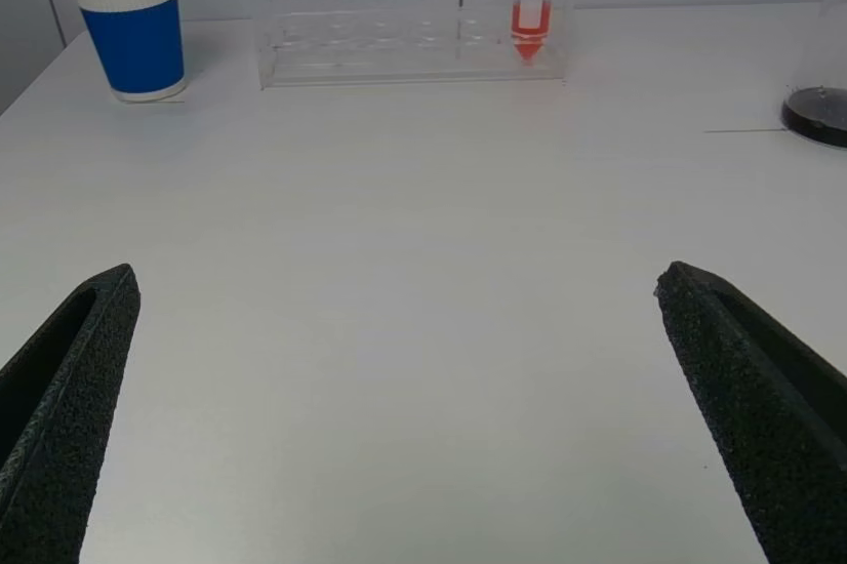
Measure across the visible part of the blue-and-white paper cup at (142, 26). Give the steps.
True size ≈ 6.5 cm
Opposite edges: (89, 31), (179, 24)
Size in pixels = sqrt((179 - 89)^2 + (31 - 24)^2) = 90 px
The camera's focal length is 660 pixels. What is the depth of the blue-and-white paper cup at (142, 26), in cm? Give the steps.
Distance from the camera = focal length * true size / size in pixels = 660 * 6.5 / 90 = 47.7 cm
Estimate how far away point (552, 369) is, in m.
0.284
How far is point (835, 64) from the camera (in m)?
0.411
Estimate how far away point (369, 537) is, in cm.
22.8
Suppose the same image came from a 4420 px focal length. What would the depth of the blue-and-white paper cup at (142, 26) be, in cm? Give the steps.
Distance from the camera = focal length * true size / size in pixels = 4420 * 6.5 / 90 = 319.2 cm
